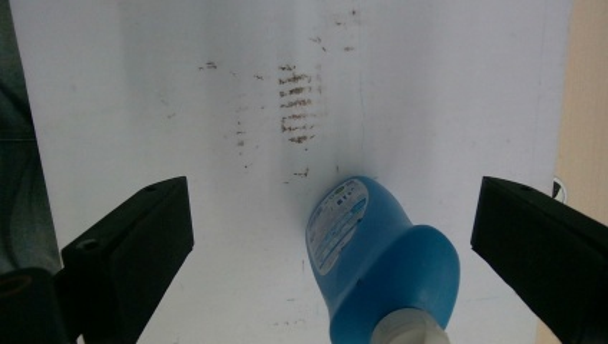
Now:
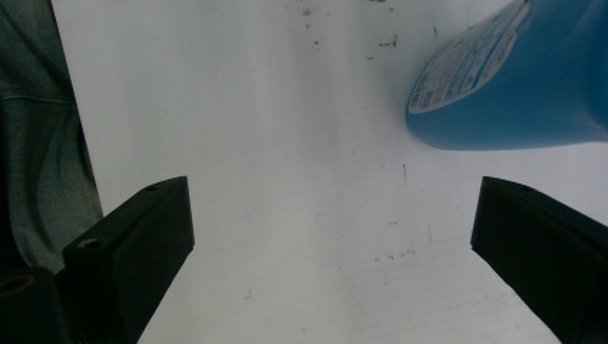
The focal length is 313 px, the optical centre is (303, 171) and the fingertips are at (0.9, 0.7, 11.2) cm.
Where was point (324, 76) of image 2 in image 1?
[249, 192]
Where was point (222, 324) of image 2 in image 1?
out of view
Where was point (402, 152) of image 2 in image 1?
[302, 251]
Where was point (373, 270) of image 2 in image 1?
[273, 331]
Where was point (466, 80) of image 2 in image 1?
[321, 256]
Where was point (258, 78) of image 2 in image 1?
[198, 187]
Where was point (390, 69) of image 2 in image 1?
[300, 192]
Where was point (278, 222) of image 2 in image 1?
[205, 292]
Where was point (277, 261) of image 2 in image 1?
[202, 319]
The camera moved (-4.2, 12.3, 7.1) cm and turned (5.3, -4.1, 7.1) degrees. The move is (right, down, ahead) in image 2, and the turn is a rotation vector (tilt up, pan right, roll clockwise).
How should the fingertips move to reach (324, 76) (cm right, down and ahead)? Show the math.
Same point in image 1: (249, 192)
Lens distortion: small
Corrected for the turn = (249, 192) rotated by (-5.3, 4.1, -7.1) degrees = (276, 226)
Shift in y = 226 − 76 = 150 px
Pixels from centre = 226 − 171 = 55 px
Depth = (focal length × move down − pixels from centre × move ahead) ÷ shift = (313 × 12.3 − 55 × 7.1) ÷ 150 = (3849.9 − 390.5) ÷ 150 = 3459.4 ÷ 150 = 23.1 cm
Right of the camera = (x − centre x) × depth ÷ focal length = (324 − 303) × 23.1 ÷ 313 = 1.5 cm
Down from the camera = (y − centre y) × depth ÷ focal length = (76 − 171) × 23.1 ÷ 313 = -7.0 cm
From the fingertips = (right, down, depth) − fingertips = (1.5, -7.0, 23.1) − (0.9, 0.7, 11.2) = (0.6, -7.7, 11.9) cm
Between the fingers? no
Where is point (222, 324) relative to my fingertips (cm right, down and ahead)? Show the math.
Same point in image 1: out of view, so can't triangulate
Estimated depth ≈ 25.0 cm
Right of the camera = (x − centre x) × depth ÷ focal length = (222 − 303) × 25.0 ÷ 313 = -6.5 cm
Down from the camera = (y − centre y) × depth ÷ focal length = (324 − 171) × 25.0 ÷ 313 = 12.2 cm
From the fingertips = (right, down, depth) − fingertips = (-6.5, 12.2, 25.0) − (0.9, 0.7, 11.2) = (-7.4, 11.5, 13.8) cm
Between the fingers? no
